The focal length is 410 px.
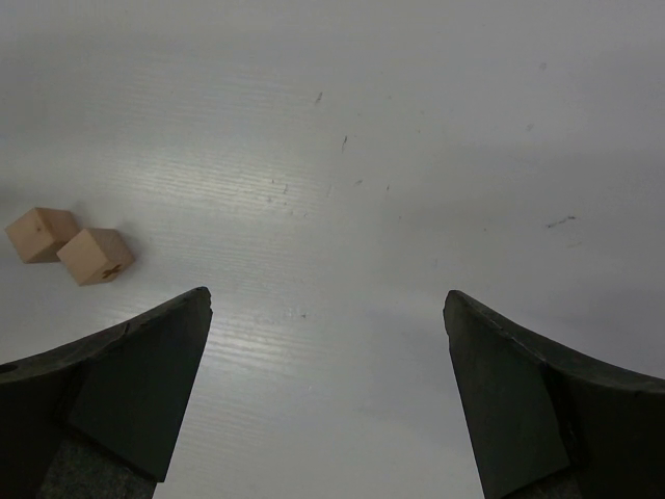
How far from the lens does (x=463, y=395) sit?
12.6cm

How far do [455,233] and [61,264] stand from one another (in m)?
0.295

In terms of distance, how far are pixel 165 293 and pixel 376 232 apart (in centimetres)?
16.1

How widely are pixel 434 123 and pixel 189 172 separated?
176 millimetres

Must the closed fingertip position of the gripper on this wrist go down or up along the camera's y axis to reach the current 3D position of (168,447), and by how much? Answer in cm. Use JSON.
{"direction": "down", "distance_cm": 3.9}

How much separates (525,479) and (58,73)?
387 millimetres

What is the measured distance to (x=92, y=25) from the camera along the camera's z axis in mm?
306

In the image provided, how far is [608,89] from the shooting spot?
254 millimetres

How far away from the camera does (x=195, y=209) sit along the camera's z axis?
0.295m

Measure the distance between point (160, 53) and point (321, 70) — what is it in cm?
12.3

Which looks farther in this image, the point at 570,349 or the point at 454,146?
the point at 454,146

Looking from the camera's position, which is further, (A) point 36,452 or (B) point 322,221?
(B) point 322,221

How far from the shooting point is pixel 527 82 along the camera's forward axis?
0.261 metres

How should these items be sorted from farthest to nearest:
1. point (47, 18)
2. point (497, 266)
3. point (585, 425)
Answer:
1. point (47, 18)
2. point (497, 266)
3. point (585, 425)

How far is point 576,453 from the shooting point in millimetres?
65

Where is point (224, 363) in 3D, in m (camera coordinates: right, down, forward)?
(-0.083, 0.083, 0.292)

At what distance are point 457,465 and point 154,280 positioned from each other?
0.249 m

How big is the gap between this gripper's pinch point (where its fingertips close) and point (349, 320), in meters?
0.134

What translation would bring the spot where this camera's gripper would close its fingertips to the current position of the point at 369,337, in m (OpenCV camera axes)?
(0.025, 0.043, 0.128)

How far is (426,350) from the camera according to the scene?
0.891 ft

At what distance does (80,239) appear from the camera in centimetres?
27.6

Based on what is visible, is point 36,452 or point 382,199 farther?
point 382,199

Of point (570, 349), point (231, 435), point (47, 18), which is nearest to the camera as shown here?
point (570, 349)

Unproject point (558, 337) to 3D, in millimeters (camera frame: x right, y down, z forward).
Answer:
(139, 58, 259)

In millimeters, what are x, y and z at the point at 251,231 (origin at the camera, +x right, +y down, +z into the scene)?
(-63, -11, 289)

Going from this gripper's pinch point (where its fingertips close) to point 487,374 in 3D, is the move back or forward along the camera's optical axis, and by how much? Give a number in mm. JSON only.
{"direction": "back", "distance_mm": 45}

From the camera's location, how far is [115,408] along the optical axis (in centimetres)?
8.9
